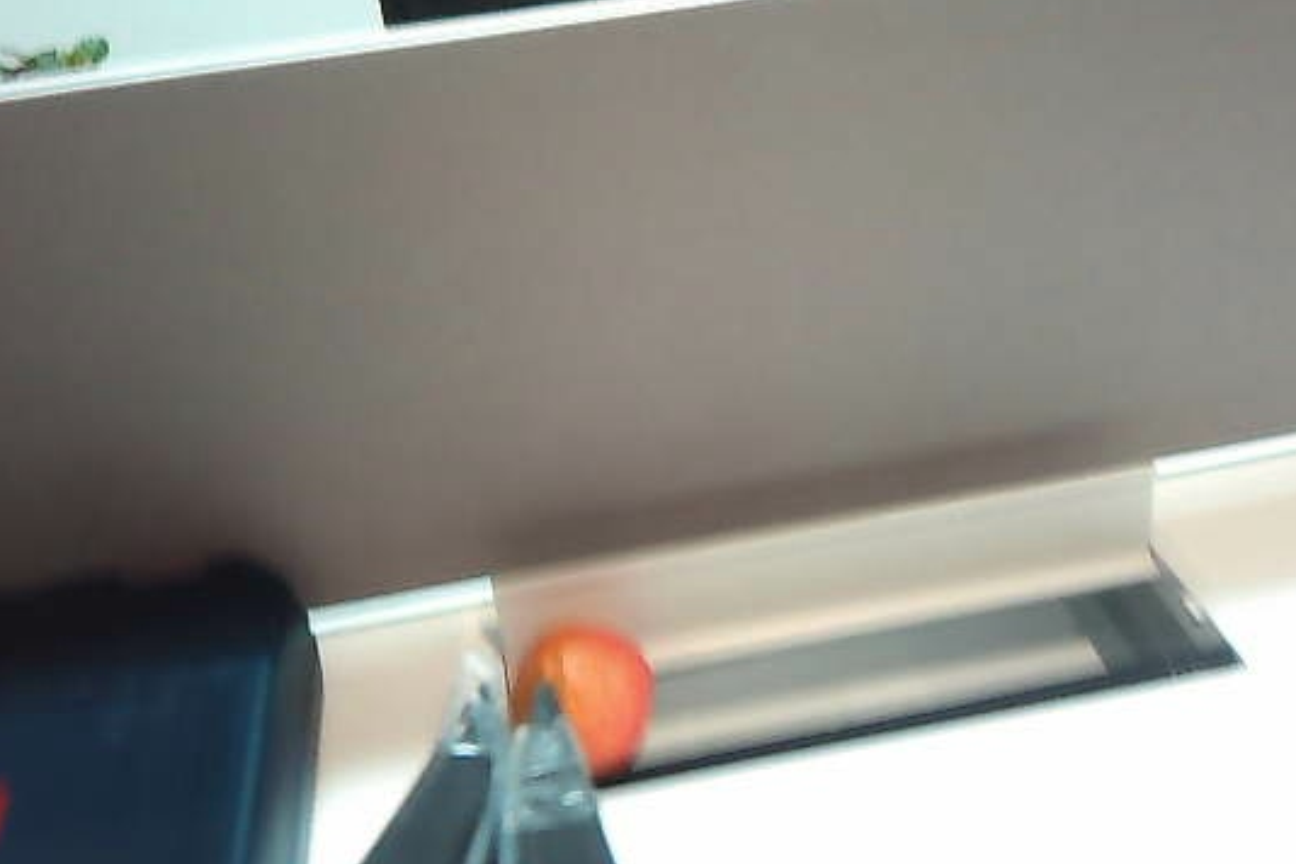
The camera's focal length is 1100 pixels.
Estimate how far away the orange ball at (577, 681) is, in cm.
53.9
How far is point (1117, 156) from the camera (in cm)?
52.8
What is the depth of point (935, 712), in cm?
55.4
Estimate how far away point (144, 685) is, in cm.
49.8
